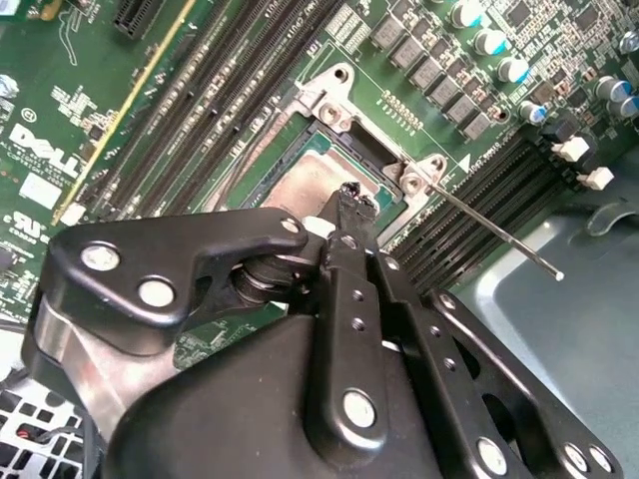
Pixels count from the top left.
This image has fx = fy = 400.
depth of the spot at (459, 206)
5.9 in
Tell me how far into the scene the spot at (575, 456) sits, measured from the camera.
3.2 in
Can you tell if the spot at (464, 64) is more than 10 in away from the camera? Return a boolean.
false
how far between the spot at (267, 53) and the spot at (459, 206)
3.6 in
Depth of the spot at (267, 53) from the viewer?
5.6 in
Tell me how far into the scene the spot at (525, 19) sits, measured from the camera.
5.7 in
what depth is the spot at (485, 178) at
6.8 in
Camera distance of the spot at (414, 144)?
6.5 in
